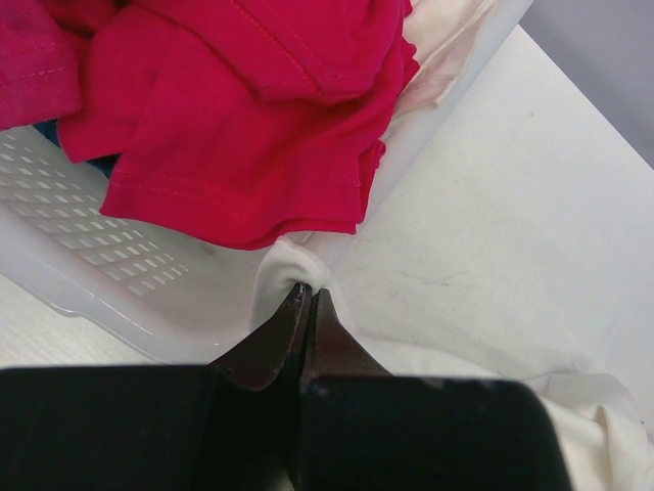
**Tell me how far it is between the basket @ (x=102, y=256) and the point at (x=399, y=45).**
Around 15.3cm, point to point.

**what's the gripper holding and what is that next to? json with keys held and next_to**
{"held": "white cloth", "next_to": "laundry basket"}

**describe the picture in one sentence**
A black two-jaw gripper pinches a white cloth at the edge of a white plastic basket with bright pinkish-red fabric in it, on a pale surface.

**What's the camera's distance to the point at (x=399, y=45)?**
Maybe 17.3cm.

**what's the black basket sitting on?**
basket is white, not black; it's on a white surface

